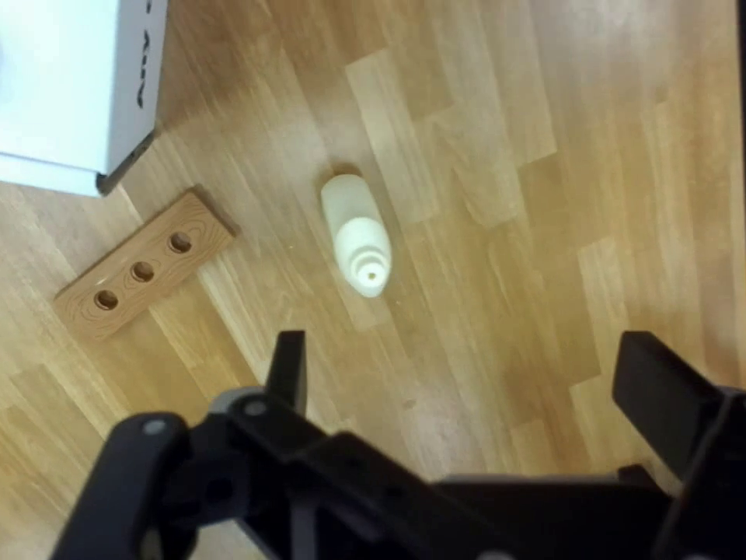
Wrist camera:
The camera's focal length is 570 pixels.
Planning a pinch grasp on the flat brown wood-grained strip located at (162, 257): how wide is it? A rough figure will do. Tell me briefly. Best guess: 4 centimeters.
